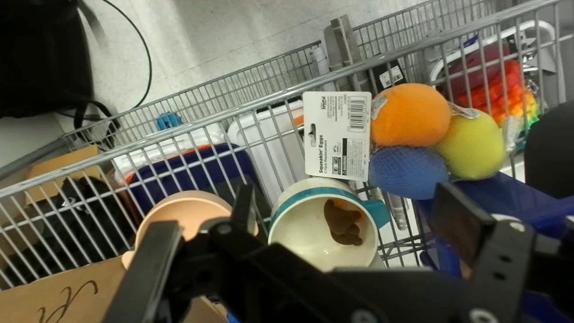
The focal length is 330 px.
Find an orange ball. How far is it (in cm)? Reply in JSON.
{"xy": [411, 121], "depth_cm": 32.8}
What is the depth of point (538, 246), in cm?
11.2
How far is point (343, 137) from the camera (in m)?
0.37
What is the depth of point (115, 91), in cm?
108.0
